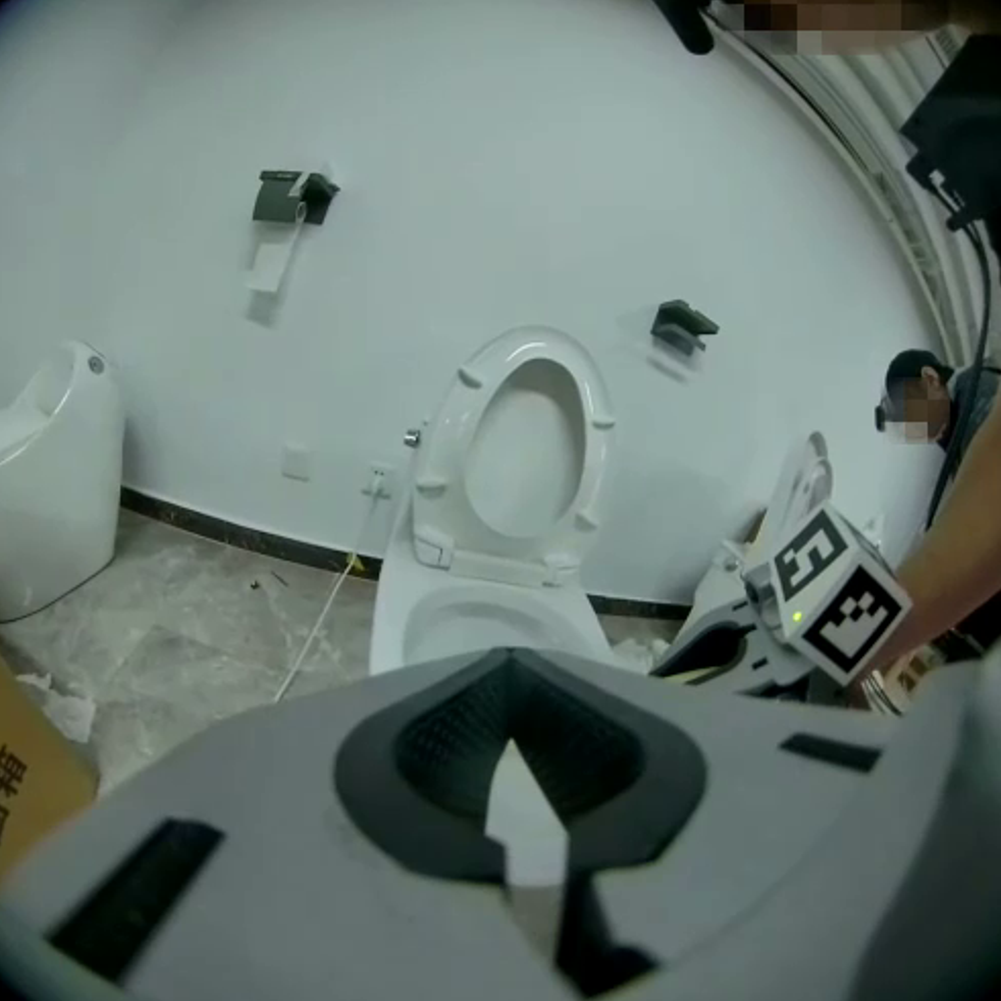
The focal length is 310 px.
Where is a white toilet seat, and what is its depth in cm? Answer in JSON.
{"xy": [518, 443], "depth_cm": 57.0}
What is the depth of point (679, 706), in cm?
6.5
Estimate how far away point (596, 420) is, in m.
0.547
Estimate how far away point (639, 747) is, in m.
0.053
